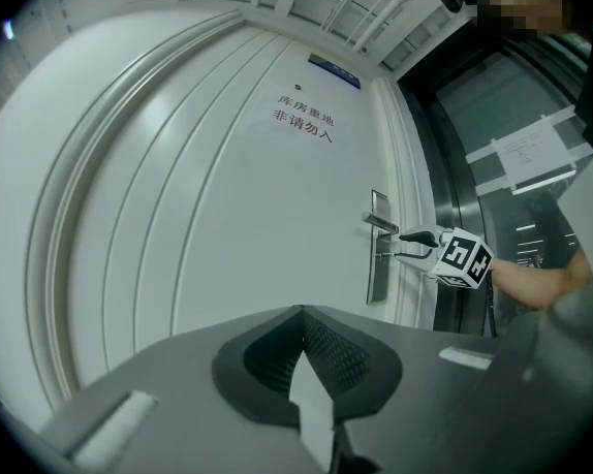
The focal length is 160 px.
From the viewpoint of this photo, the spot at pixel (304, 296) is 0.33 m away.
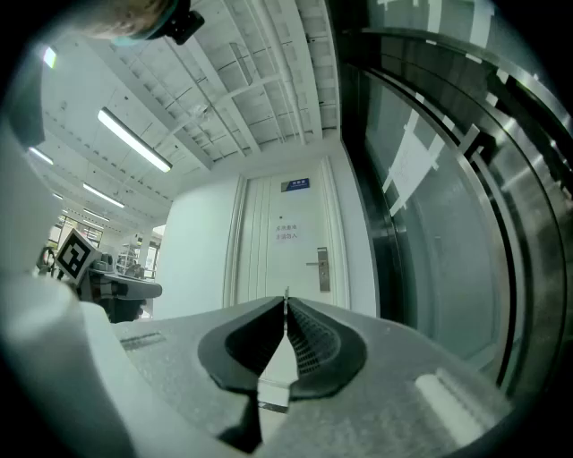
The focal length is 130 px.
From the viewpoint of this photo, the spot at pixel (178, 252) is 1.45 m away.
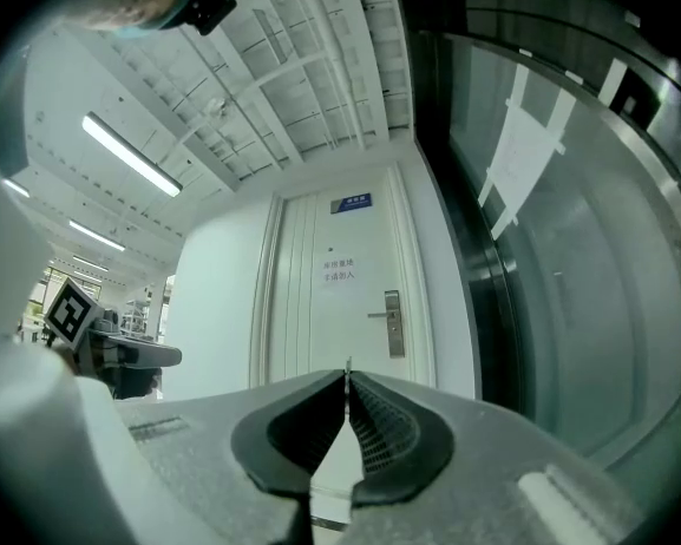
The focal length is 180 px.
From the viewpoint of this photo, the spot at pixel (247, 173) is 1.85 m away.
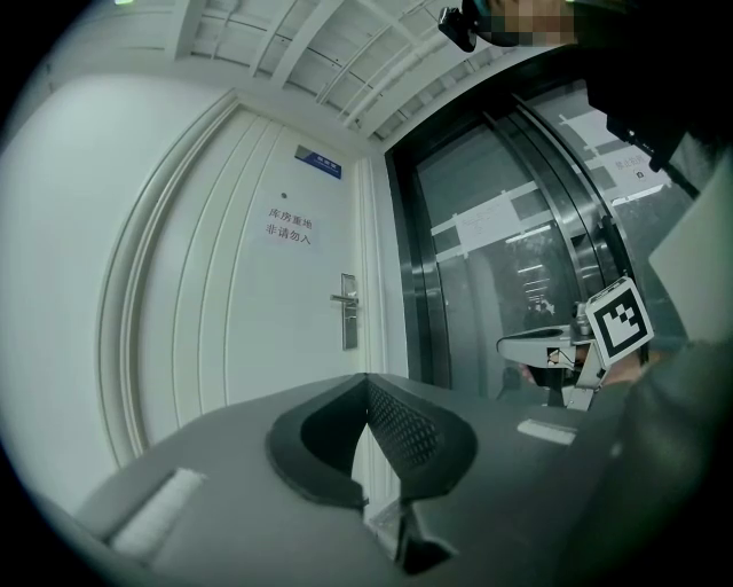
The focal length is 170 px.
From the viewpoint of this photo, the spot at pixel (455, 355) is 0.82 m away.
